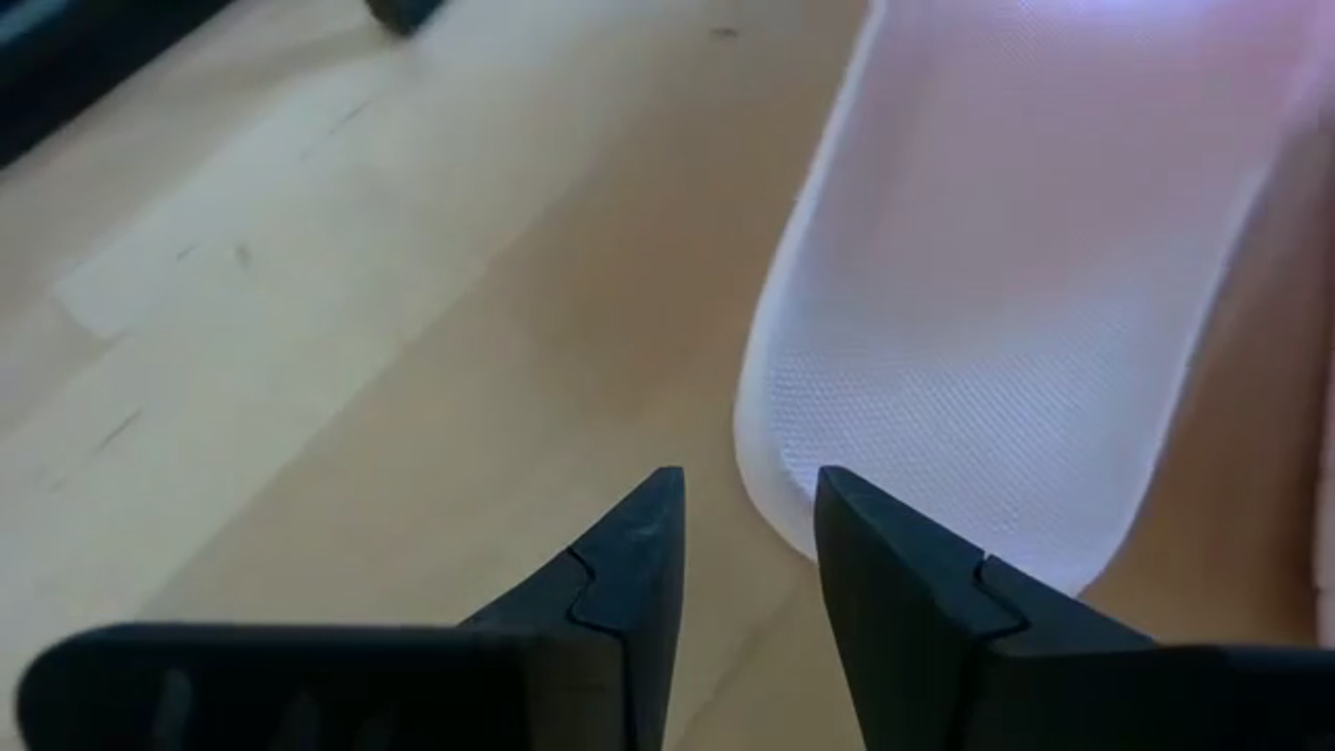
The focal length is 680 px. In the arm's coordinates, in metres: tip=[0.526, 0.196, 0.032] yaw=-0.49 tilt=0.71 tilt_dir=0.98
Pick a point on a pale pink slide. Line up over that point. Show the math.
Pale pink slide: pixel (1058, 128)
Spot straight below the gripper: (711, 527)
Offset right in the image ≈ 0.081 m
Offset up in the image ≈ 0.090 m
Image right, in the arm's axes = (cos(yaw), sin(yaw)) = (cos(-0.49), sin(-0.49)) = (0.882, -0.471)
Image up, in the arm's axes = (-sin(yaw), cos(yaw)) = (0.471, 0.882)
Move = offset right · image right + offset up · image up = 0.081 · (0.882, -0.471) + 0.090 · (0.471, 0.882) = (0.114, 0.041) m
Goal = tip + move = (0.526, 0.196) + (0.114, 0.041) = (0.640, 0.237) m
Length of the move = √(0.114² + 0.041²) = 0.121 m
Lined up already (within 0.02 m)? 0.121 ≥ 0.02, so no
